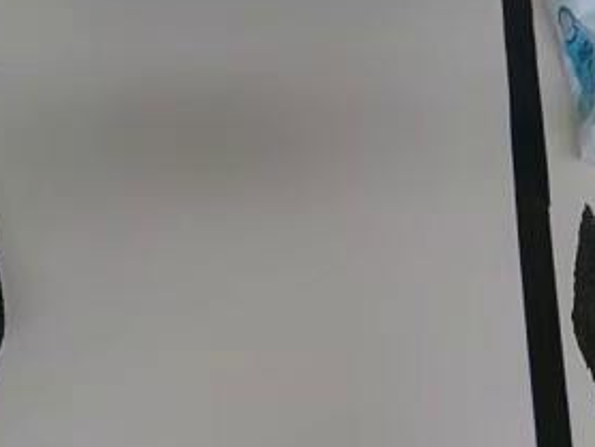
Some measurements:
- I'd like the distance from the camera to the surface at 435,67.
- 0.499 metres.
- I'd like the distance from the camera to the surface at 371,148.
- 0.481 metres.
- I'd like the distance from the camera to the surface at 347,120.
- 0.488 metres.
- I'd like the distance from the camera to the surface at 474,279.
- 0.448 metres.
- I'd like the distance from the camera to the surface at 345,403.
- 0.427 metres.
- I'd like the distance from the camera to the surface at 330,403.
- 0.427 metres.
